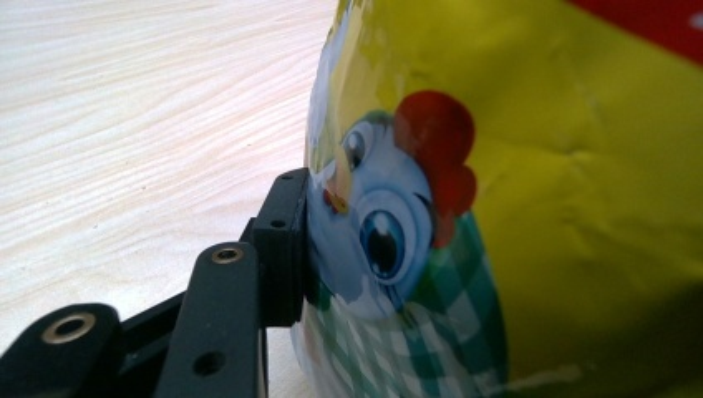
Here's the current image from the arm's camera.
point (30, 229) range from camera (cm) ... 17.6
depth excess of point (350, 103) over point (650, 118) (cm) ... 3.1
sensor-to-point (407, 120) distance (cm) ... 5.7
